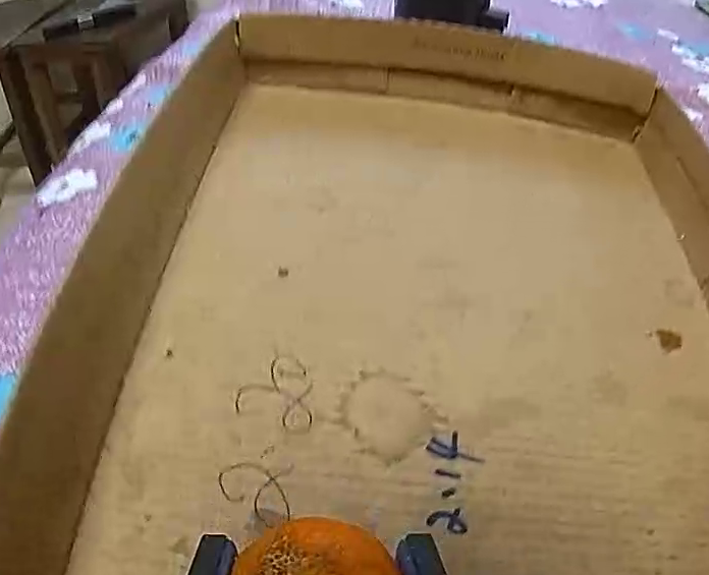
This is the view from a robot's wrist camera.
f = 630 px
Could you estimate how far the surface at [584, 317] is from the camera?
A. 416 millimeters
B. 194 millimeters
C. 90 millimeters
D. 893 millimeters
B. 194 millimeters
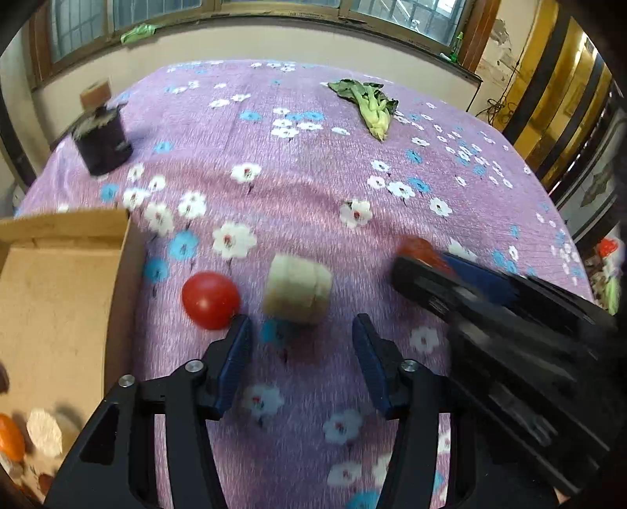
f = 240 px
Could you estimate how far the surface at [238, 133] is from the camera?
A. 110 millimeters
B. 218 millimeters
B. 218 millimeters
